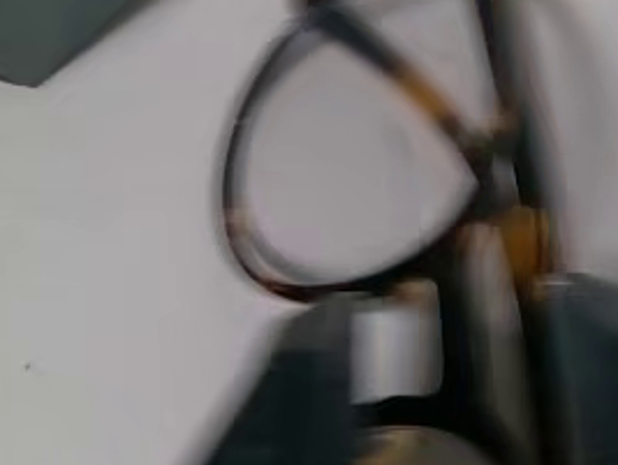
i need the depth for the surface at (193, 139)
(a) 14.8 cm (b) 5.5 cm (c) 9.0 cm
(a)

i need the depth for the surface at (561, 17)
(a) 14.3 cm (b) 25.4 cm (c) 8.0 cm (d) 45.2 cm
(a)

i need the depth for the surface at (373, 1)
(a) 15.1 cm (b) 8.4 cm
(a)

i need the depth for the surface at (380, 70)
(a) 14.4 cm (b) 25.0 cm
(a)

